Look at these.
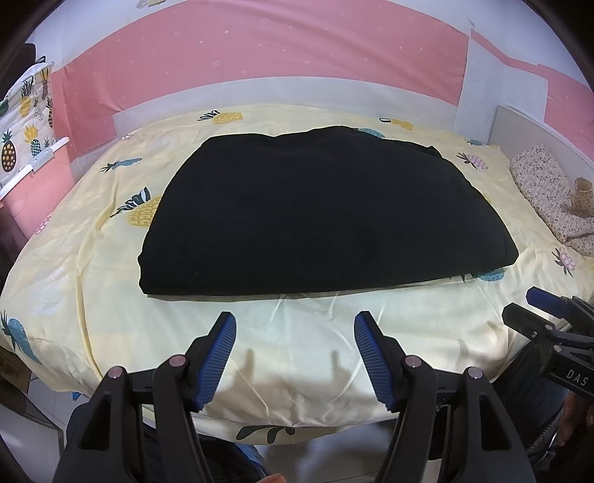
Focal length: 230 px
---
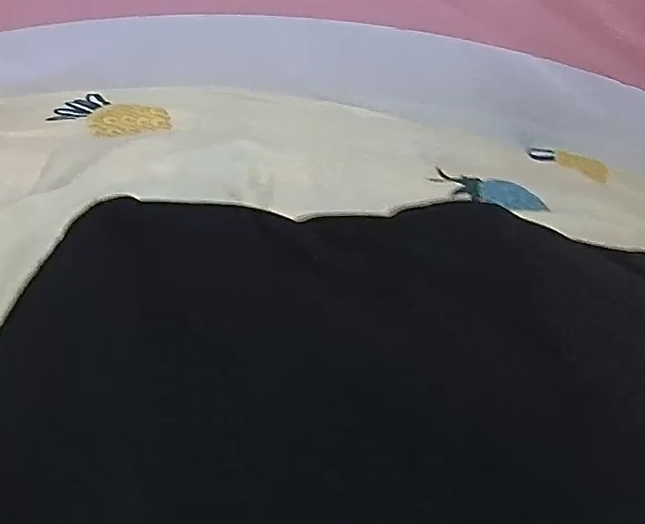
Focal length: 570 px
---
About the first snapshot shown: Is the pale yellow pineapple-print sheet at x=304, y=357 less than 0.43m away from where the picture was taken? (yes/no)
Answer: Yes.
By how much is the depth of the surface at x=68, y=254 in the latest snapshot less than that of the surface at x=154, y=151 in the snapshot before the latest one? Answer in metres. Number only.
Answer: 0.249
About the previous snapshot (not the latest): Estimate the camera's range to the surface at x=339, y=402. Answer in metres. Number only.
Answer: 0.151
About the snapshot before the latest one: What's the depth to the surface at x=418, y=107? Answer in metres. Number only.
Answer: 0.754
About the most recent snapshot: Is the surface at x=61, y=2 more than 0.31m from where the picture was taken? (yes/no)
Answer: Yes.
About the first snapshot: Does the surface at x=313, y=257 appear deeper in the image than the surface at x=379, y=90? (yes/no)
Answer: No.
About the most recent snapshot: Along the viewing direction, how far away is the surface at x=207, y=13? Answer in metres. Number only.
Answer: 0.778
